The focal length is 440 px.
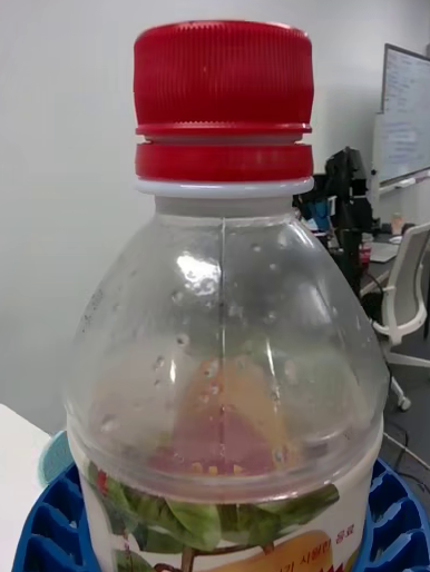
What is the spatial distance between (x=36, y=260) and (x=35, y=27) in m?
0.752

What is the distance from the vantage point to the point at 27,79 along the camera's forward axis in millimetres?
1443

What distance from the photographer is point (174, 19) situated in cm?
187.6

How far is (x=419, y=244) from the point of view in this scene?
2064 millimetres

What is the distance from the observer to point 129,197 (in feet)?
5.983

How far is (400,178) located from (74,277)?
2.815 m

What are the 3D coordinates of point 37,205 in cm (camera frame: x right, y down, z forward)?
(-61.0, -27.6, 152.3)

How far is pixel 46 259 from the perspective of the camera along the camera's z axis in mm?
1576

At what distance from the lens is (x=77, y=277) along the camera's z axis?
66.55 inches

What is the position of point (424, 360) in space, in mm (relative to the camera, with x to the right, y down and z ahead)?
(1185, 418, 2420)

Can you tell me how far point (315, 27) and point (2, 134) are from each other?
215.8 cm

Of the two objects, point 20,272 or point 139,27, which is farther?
point 139,27

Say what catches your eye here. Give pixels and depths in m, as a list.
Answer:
- white office chair (407, 284): 2.192 m
- whiteboard (416, 117): 3.501 m

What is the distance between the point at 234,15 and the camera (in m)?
2.156

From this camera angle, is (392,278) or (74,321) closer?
(74,321)

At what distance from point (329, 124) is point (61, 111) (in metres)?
2.059

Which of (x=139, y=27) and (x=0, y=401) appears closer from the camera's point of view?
(x=0, y=401)

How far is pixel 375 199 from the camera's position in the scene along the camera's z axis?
3118 millimetres
